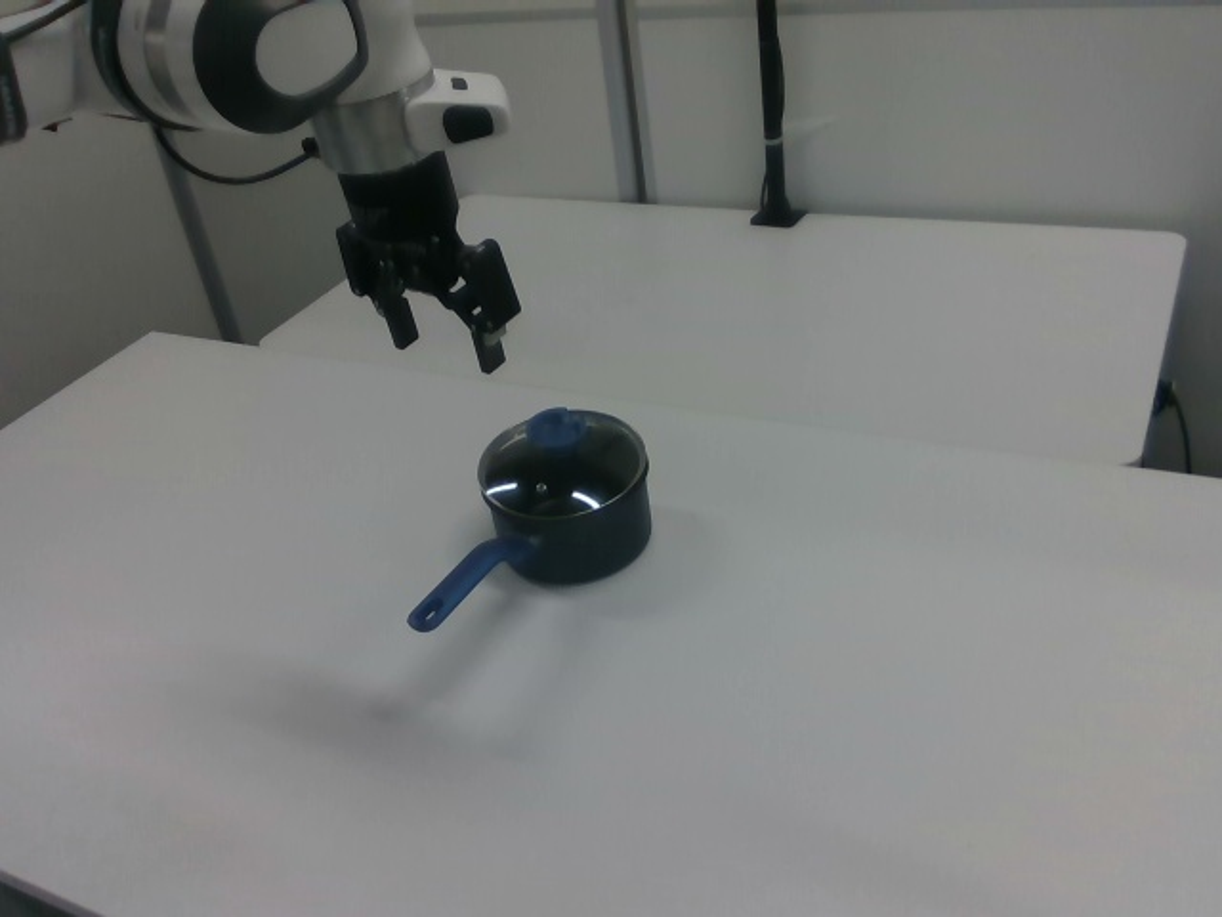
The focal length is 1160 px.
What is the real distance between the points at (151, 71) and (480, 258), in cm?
23.5
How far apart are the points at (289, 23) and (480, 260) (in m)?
0.21
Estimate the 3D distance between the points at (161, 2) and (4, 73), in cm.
9.6
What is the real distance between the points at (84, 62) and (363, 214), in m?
0.19
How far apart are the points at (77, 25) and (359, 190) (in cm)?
19.0
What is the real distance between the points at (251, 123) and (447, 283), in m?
0.20
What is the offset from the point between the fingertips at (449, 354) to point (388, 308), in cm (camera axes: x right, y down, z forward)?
-4.7, -3.5, -0.1
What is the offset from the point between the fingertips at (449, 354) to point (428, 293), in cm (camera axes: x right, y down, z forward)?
-0.9, -4.0, -4.9
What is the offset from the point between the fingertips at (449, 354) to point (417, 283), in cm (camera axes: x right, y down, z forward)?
-1.7, -4.7, -4.9
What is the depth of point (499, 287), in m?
0.82
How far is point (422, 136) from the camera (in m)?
0.76
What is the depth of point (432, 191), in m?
0.79
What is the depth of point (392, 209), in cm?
78.3
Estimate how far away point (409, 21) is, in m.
0.74
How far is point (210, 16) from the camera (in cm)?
63.0
